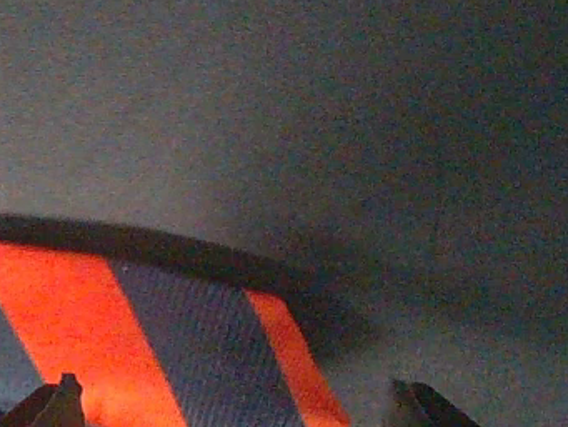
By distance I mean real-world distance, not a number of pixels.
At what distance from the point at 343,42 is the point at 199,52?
0.085 feet

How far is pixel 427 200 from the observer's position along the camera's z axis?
0.117 meters

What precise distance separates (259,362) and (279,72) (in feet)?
0.170

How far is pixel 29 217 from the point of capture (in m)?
0.130

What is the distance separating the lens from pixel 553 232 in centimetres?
11.6

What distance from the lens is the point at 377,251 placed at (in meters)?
0.121

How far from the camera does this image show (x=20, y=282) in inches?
4.98

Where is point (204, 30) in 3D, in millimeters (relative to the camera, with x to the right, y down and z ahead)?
(-14, -33, 115)

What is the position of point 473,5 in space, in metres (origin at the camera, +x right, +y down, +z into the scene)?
(0.031, -0.034, 0.108)

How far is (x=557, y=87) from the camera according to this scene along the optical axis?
0.360 ft

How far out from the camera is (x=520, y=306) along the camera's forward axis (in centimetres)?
12.0

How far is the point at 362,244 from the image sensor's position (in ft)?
0.397

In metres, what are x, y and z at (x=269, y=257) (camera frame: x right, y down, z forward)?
(-0.003, 0.008, 0.124)

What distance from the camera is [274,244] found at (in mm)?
123

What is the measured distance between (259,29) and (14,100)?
0.051 meters

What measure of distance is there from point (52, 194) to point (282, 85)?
5.1 centimetres

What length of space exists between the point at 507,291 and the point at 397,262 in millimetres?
19

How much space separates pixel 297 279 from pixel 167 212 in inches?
1.10
